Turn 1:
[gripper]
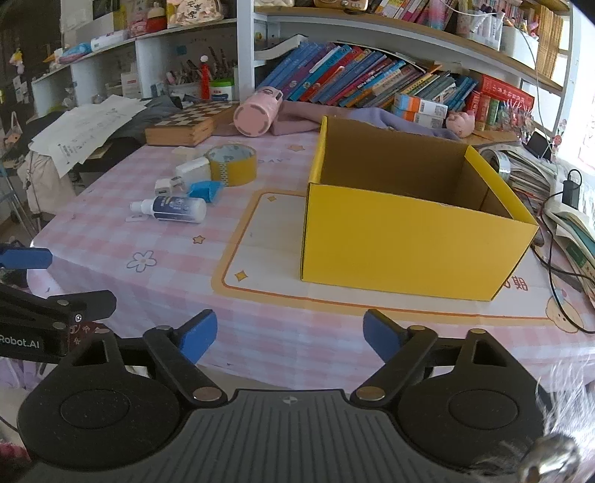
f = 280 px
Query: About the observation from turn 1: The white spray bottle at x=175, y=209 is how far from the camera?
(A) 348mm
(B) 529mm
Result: (A)
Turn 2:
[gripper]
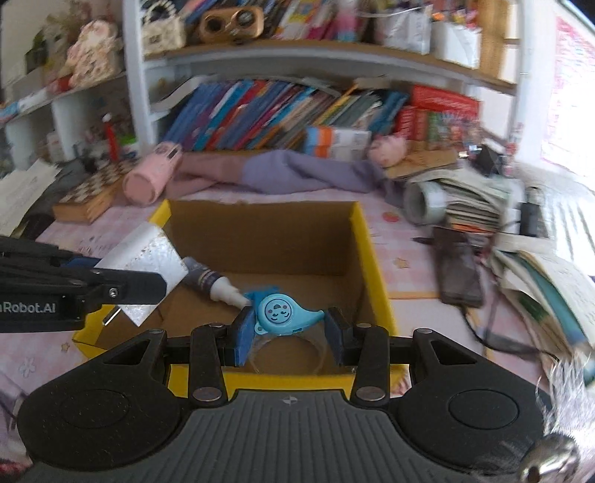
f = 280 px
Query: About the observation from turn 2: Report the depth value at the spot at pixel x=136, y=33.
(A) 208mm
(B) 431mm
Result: (B)
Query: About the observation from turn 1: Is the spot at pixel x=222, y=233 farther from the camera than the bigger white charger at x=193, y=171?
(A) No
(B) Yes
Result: (A)
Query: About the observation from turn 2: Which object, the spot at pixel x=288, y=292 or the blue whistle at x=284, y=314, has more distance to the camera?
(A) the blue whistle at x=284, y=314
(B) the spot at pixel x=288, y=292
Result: (B)
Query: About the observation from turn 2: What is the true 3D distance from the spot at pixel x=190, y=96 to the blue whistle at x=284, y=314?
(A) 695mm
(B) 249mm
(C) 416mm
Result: (A)
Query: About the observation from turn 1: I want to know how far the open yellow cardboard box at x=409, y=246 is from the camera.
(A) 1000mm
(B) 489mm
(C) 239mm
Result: (C)
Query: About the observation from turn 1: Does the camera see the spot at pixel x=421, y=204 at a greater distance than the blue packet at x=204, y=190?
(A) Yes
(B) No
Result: (B)
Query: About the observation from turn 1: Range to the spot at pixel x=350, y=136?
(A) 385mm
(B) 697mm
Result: (A)
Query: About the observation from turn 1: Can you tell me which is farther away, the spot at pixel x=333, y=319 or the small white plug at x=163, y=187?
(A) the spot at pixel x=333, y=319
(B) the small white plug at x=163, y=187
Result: (B)
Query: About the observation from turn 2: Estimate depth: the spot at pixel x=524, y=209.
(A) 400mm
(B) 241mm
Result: (A)
